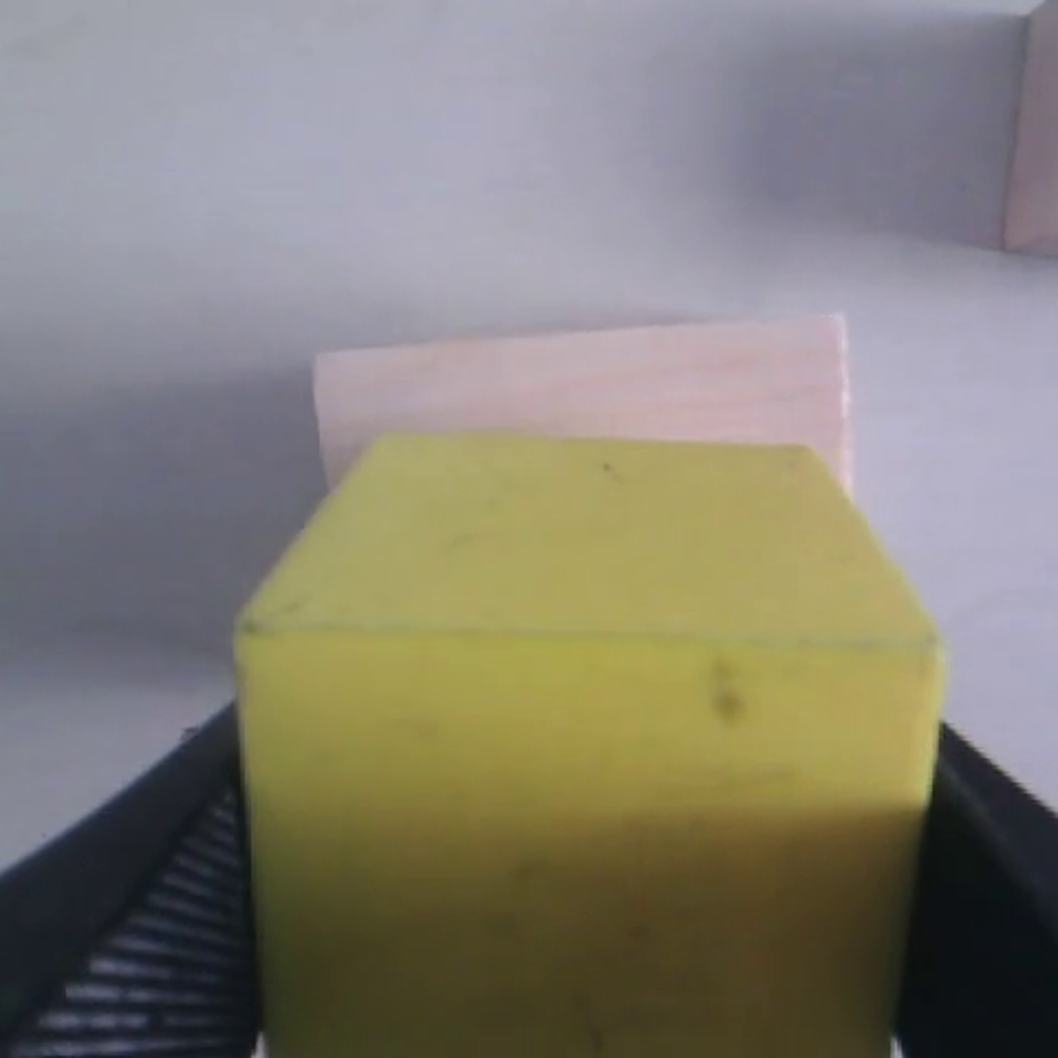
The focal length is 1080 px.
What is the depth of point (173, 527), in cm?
24.5
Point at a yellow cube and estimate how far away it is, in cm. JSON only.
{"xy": [589, 704], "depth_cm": 7.9}
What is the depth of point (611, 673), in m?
0.078
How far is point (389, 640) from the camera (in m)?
0.077
